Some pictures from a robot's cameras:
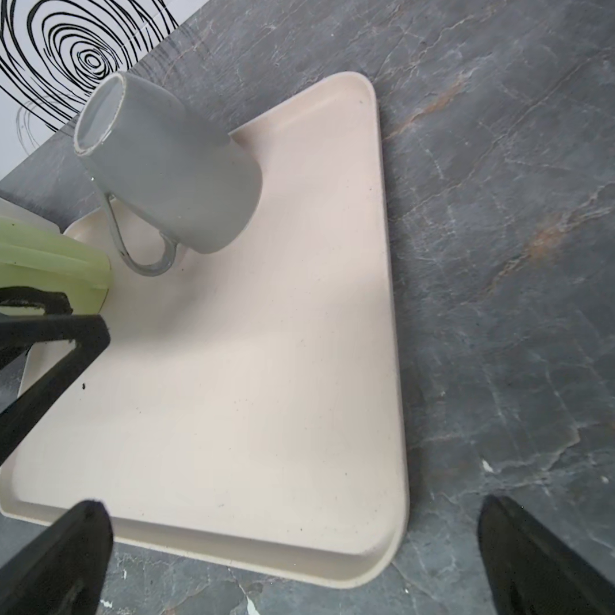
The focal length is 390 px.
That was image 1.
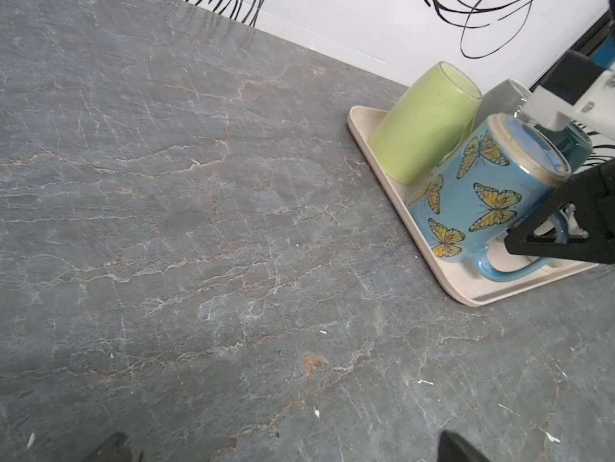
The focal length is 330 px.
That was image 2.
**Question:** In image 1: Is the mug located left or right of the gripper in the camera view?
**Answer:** left

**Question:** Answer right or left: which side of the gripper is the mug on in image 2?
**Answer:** right

